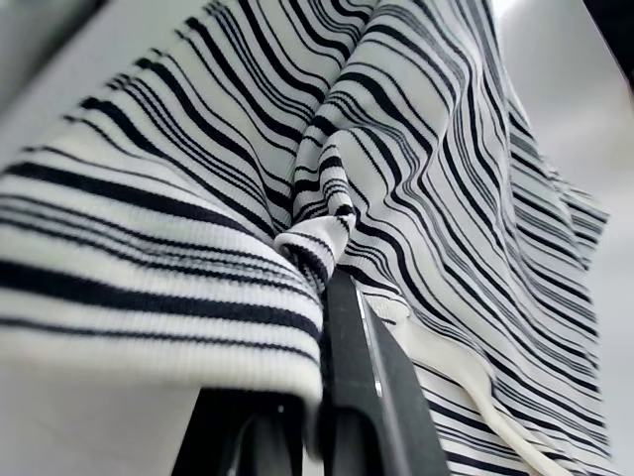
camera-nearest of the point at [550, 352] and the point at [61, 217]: The point at [61, 217].
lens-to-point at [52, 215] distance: 68 millimeters.
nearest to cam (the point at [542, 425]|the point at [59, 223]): The point at [59, 223].
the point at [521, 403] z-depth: 160 millimeters.
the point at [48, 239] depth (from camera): 65 millimeters.
